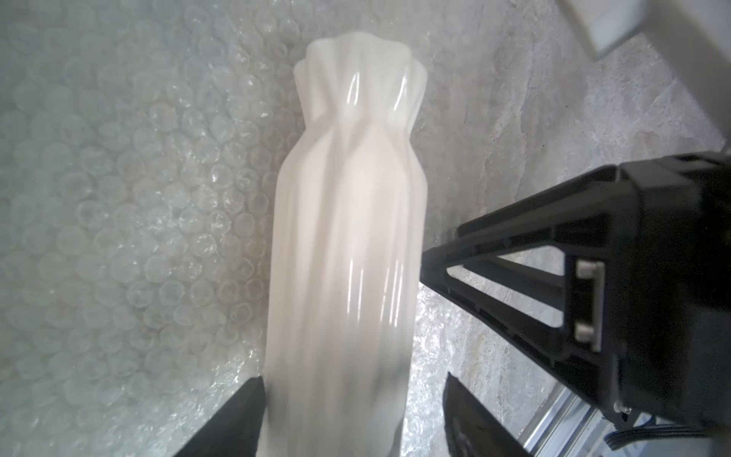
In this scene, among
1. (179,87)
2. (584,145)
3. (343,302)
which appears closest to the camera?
(343,302)

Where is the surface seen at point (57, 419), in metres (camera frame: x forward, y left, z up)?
(0.097, 0.115, -0.066)

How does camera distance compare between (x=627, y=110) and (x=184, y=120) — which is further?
(x=627, y=110)

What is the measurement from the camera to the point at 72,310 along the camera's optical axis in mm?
97

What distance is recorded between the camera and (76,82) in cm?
9.3

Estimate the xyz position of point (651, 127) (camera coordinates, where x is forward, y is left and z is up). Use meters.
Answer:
(0.230, -0.265, 0.090)

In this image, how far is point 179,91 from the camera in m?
0.104

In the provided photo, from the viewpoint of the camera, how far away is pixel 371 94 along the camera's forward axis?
8.8 cm

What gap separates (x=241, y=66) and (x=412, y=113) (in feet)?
0.252

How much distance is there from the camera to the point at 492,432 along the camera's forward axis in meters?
0.065

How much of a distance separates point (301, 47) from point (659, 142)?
12.82 inches

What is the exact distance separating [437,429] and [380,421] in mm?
105

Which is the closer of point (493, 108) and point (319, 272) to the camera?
point (319, 272)

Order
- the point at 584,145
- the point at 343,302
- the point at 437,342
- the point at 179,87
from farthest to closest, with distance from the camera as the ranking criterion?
1. the point at 584,145
2. the point at 437,342
3. the point at 179,87
4. the point at 343,302

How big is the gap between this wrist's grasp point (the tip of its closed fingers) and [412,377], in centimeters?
7.6

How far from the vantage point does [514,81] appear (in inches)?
6.57

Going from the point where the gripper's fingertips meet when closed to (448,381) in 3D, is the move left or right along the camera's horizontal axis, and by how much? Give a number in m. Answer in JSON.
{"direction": "right", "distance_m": 0.031}

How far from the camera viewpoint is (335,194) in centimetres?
8.2

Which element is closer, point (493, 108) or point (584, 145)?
point (493, 108)

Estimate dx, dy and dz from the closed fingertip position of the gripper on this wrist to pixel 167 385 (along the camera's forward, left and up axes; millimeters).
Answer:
(15, 83, -11)

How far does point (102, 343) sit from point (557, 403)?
30.6 centimetres

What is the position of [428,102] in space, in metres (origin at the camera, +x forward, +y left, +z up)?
(0.146, -0.040, 0.071)

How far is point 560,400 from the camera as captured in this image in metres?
0.214

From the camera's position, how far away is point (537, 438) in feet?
0.680

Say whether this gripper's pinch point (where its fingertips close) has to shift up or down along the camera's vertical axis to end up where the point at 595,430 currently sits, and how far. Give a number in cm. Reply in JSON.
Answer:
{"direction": "down", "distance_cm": 11.7}

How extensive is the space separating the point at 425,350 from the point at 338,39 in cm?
15.6

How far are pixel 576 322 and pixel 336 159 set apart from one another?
10.4 centimetres
